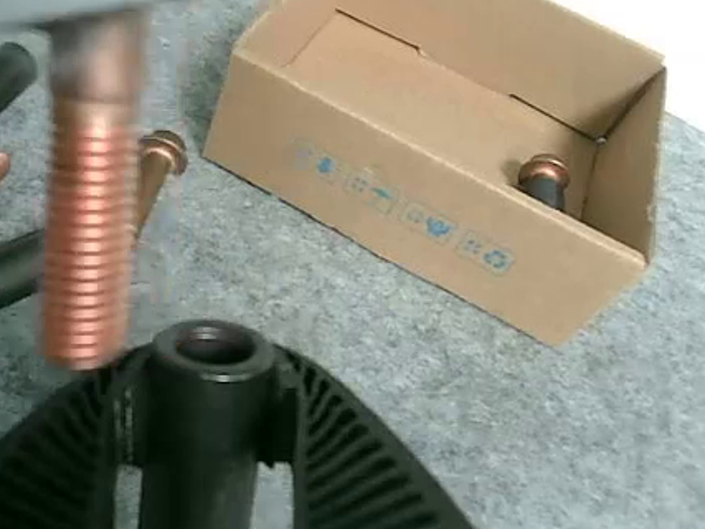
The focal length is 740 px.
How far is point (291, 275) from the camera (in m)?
0.263
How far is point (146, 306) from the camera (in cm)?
23.6
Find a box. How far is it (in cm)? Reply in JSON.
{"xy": [392, 90], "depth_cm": 35.5}
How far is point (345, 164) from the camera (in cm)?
26.0
